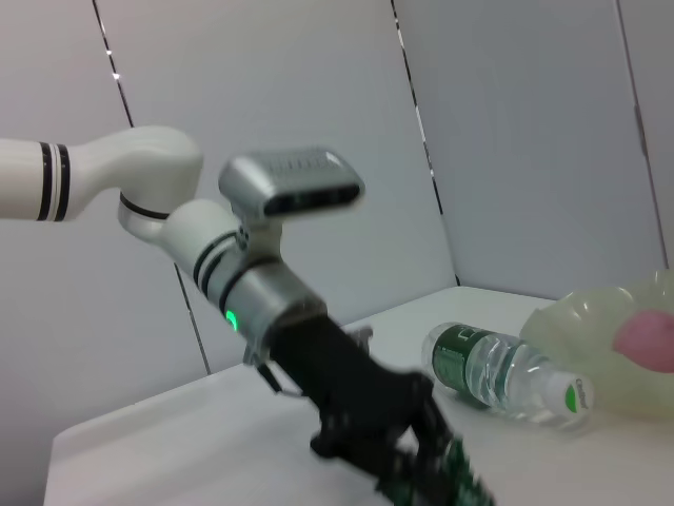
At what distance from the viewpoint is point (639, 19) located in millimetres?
565

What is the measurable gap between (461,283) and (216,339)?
379 mm

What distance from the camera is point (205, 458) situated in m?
0.59

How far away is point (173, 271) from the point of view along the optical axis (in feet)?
2.79

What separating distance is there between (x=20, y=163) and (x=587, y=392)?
435 mm

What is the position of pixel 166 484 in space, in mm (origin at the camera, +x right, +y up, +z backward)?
(-154, -200, -559)

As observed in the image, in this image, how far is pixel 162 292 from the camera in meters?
0.85

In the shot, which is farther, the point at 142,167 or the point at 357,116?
the point at 357,116

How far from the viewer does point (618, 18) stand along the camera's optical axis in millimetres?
585

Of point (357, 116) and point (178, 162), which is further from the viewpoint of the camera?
point (357, 116)

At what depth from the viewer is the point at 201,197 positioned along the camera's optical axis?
859mm

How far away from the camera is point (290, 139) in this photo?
0.89m

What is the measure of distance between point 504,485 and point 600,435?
85 millimetres

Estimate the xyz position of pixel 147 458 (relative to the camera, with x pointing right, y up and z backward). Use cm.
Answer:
(-19.2, -19.9, -62.9)

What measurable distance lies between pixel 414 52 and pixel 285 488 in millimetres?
650

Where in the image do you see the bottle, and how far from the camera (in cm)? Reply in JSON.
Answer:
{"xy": [508, 375], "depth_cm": 48.0}

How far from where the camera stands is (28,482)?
31.54 inches

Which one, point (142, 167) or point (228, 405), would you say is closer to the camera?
point (142, 167)
